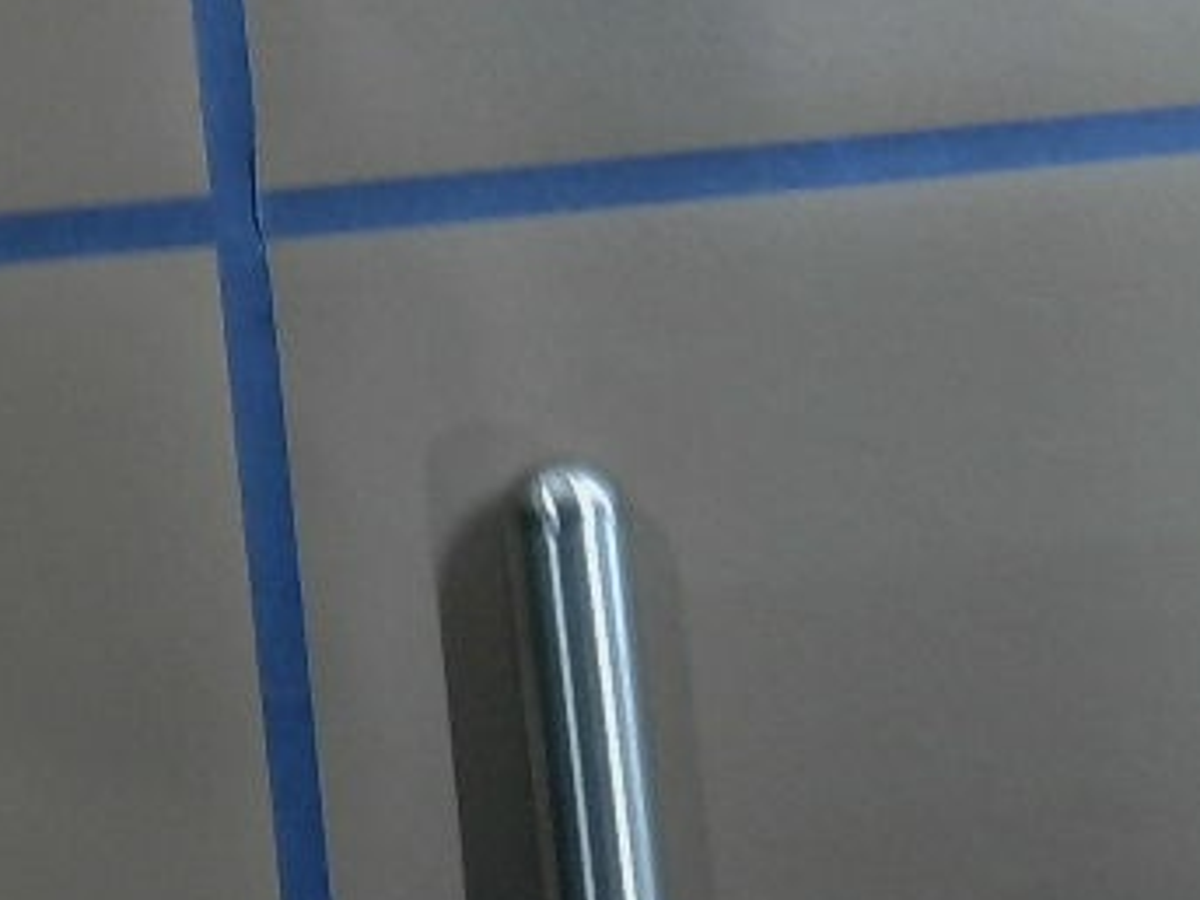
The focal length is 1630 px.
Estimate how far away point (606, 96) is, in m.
0.32
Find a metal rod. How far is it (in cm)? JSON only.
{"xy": [572, 516], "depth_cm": 31.4}
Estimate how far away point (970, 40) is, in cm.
32.1
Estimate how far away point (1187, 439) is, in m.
0.33
